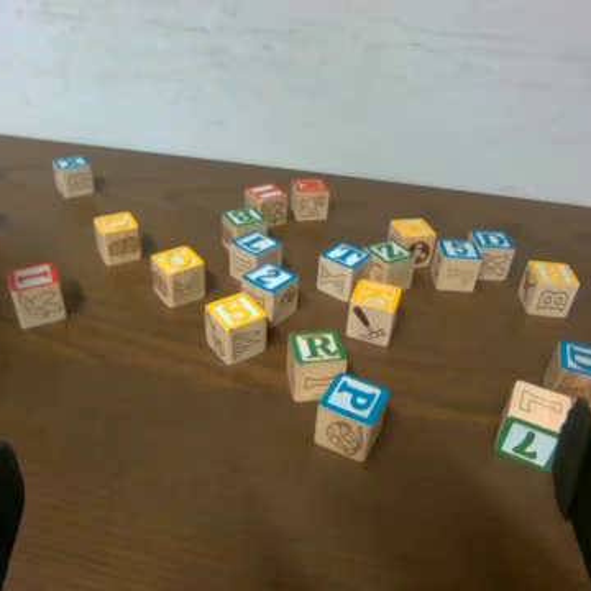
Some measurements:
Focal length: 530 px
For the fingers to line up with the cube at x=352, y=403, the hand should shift 3 cm to the right.
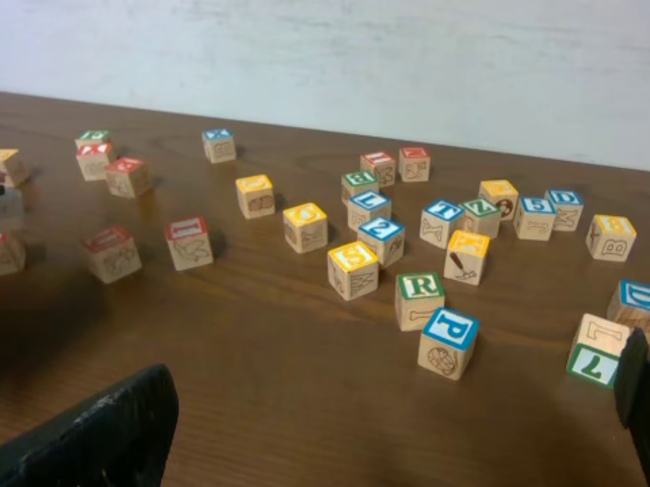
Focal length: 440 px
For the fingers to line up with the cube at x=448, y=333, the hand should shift 3 cm to the right.
